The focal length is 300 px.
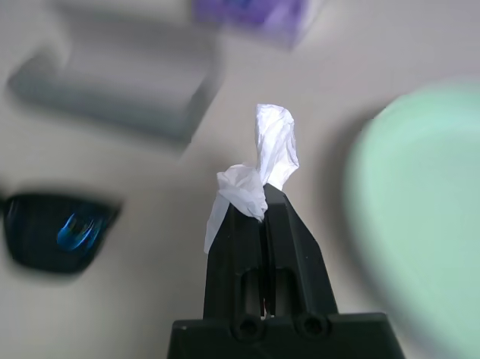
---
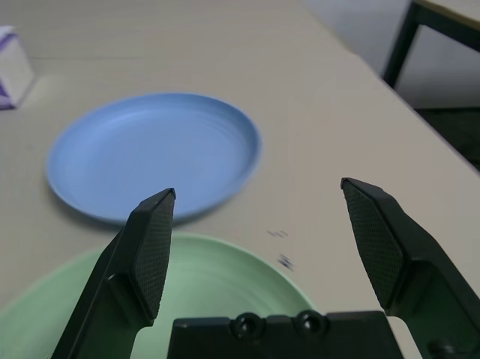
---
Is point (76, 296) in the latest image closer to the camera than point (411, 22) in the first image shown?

Yep.

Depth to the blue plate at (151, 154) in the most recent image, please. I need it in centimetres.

29.6

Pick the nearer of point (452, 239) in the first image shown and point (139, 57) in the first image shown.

point (452, 239) in the first image shown

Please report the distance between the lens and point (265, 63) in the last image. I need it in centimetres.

49.6

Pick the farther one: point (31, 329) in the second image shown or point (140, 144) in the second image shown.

point (140, 144) in the second image shown

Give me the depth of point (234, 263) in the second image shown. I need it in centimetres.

21.6

